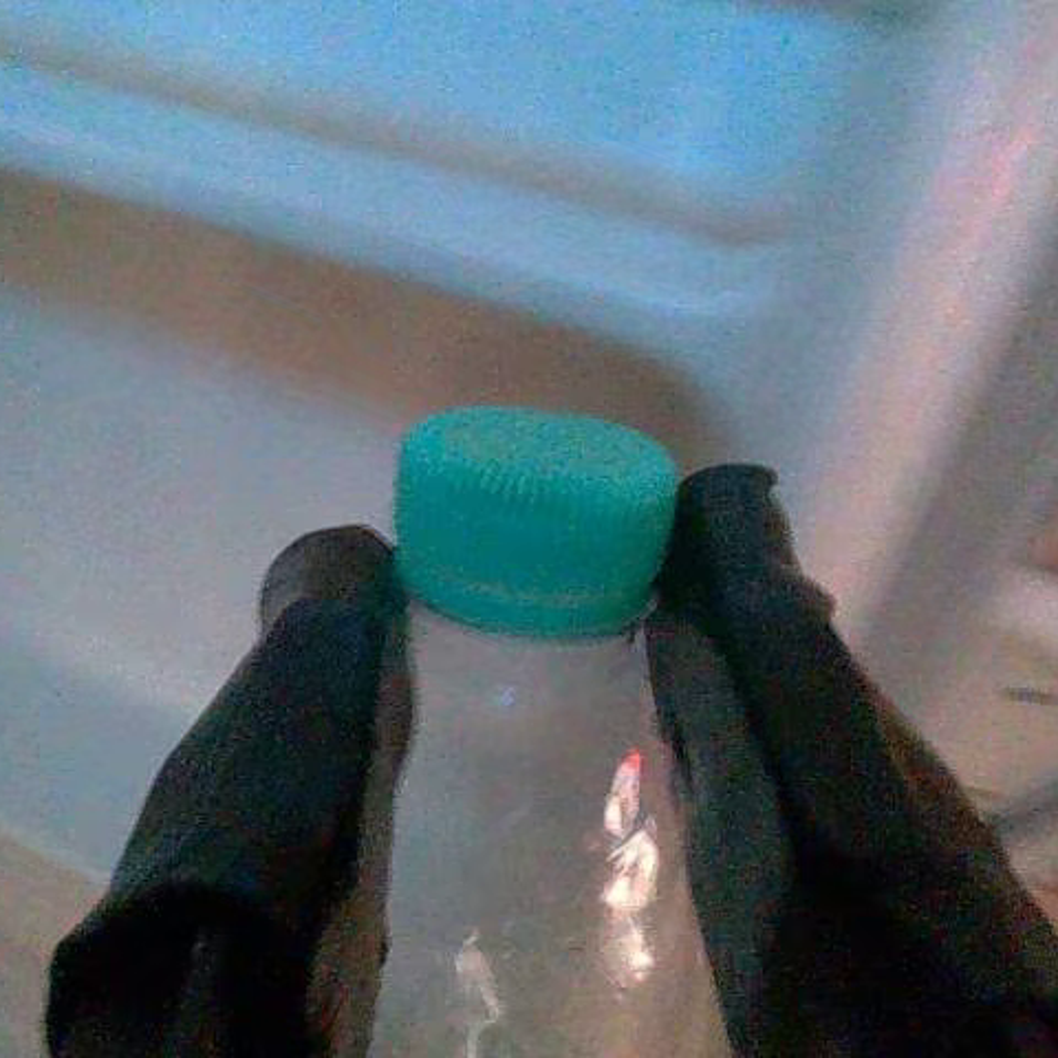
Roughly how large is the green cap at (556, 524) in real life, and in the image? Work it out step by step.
Actual span ~ 2.8 cm
Opposite edges: (396, 507), (665, 537)
Span in pixels = sqrt((665 - 396)**2 + (537 - 507)**2) = 271 px
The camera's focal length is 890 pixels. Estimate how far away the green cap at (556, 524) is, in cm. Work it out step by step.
Depth = focal length * actual span / span in pixels = 890 * 2.8 / 271 = 9.2 cm
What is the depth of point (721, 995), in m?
0.07
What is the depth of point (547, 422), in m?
0.10
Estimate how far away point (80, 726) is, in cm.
27.8
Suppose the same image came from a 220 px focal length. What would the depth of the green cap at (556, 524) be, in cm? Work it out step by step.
Depth = focal length * actual span / span in pixels = 220 * 2.8 / 271 = 2.3 cm
